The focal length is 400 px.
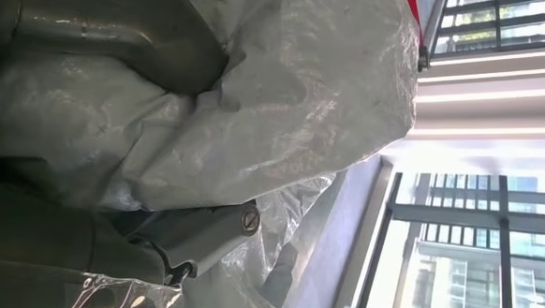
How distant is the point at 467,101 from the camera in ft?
9.689

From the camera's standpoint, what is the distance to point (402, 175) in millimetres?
3605

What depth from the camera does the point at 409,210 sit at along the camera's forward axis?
11.027 ft

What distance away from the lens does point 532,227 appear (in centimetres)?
296.2

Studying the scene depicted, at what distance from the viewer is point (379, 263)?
121.43 inches

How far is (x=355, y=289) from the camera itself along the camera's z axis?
2692 millimetres

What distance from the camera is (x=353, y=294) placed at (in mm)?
2658

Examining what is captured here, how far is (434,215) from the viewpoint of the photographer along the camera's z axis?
326.8 centimetres
